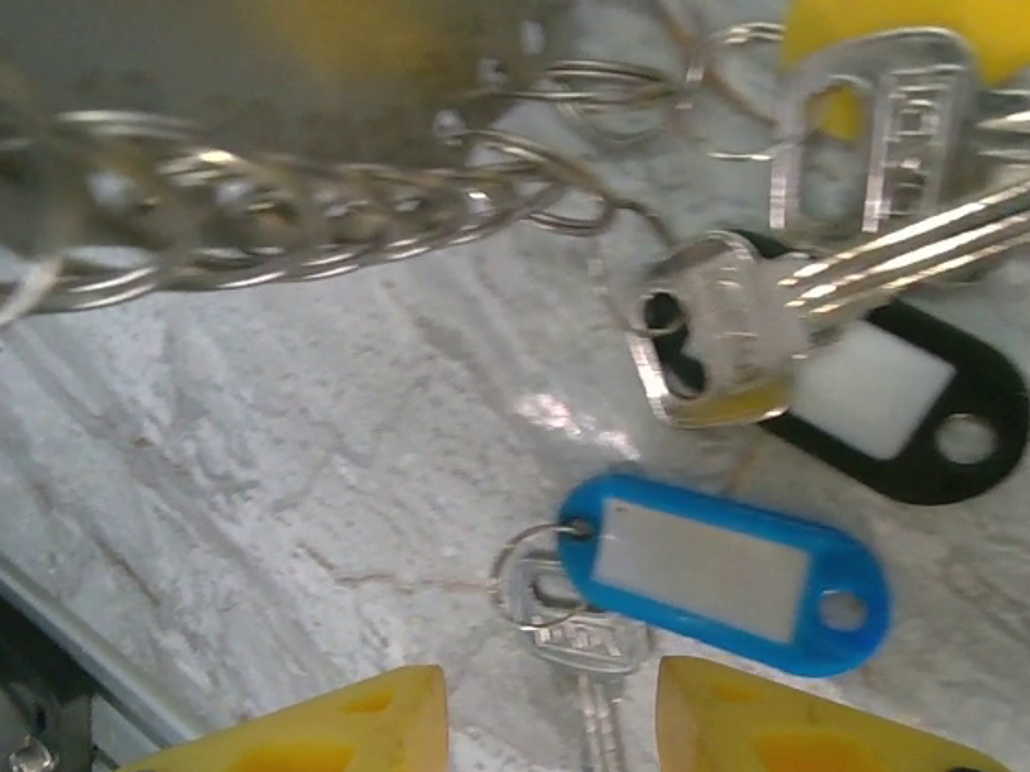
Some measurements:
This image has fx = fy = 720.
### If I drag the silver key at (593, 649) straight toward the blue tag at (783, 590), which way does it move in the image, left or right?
right

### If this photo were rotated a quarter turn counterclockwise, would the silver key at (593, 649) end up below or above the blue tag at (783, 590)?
below

